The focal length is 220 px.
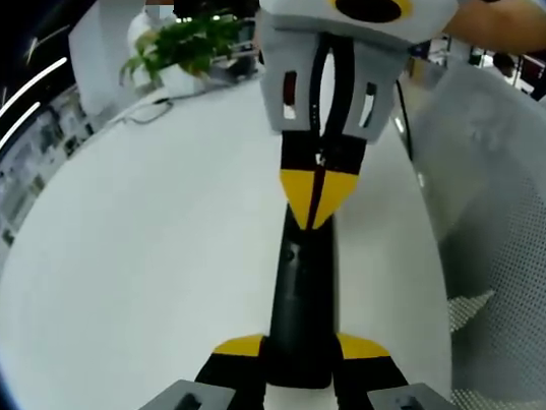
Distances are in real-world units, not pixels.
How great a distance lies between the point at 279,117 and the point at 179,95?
27.78 inches

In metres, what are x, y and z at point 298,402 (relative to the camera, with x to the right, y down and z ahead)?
(0.010, 0.113, 0.085)

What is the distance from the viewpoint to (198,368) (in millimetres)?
106

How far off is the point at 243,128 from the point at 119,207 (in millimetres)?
223

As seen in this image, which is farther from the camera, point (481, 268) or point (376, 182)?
point (376, 182)

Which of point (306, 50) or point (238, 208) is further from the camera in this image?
point (238, 208)

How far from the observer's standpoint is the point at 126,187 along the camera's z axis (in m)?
0.277

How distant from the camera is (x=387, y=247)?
0.150m

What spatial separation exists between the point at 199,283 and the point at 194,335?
4.1 centimetres

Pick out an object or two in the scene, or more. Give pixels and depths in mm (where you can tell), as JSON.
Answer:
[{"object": "white table", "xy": [149, 250], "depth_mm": 184}, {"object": "potted plant", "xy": [185, 47]}, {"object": "slim black remote", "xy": [302, 291], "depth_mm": 124}]

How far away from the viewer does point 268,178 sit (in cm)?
22.9

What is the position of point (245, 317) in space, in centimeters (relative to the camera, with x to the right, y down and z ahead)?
(-2.0, 7.4, 13.0)

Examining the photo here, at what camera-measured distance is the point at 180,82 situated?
1.921 feet

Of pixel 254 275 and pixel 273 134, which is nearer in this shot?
pixel 254 275

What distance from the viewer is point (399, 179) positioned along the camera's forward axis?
20.5 cm

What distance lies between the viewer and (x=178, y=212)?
0.215 metres

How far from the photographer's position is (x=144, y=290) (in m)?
0.153

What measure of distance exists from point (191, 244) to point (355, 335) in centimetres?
15.0
